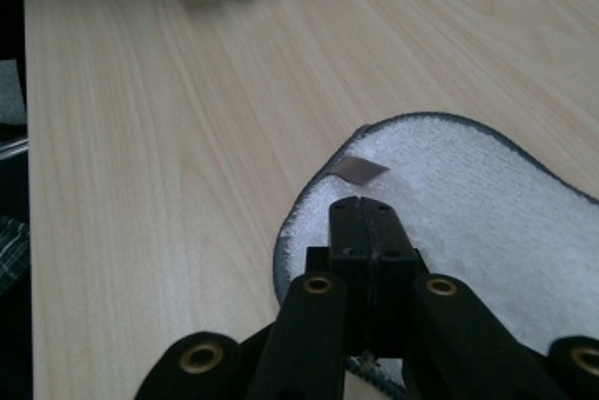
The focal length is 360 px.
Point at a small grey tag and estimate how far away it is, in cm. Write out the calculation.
Location: (355, 170)
Endpoints: (354, 184), (363, 158)
Size in pixels = √((363 − 354)² + (184 − 158)²) = 28 px
Real size ≈ 1.2 cm
Distance = focal length × real size ÷ size in pixels = 360 × 1.2 ÷ 28 = 15.4 cm
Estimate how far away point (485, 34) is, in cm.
17.5
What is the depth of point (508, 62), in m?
0.165
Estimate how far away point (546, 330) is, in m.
0.112
